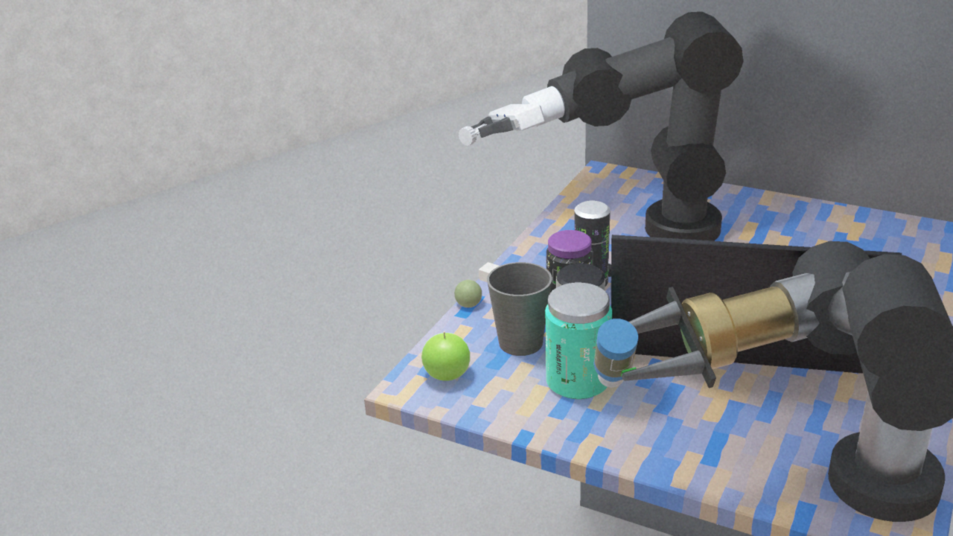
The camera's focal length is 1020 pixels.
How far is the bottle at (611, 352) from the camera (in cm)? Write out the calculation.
Actual size ≈ 4.1 cm
Opposite edges: (596, 349), (633, 356)
Apparent size = √((633 − 596)² + (356 − 349)²) = 38 px
Depth = focal length × actual size / apparent size = 1020 × 4.1 / 38 = 110.1 cm
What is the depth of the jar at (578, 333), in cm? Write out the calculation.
Actual size ≈ 15.1 cm
Opposite edges: (578, 283), (578, 398)
Apparent size = 398 − 283 = 115 px
Depth = focal length × actual size / apparent size = 1020 × 15.1 / 115 = 133.9 cm
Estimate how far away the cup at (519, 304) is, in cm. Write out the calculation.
Actual size ≈ 13.1 cm
Opposite edges: (519, 262), (519, 355)
Apparent size = 355 − 262 = 93 px
Depth = focal length × actual size / apparent size = 1020 × 13.1 / 93 = 143.7 cm
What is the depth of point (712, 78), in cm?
152.3
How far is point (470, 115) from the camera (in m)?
4.575
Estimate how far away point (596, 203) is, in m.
1.524
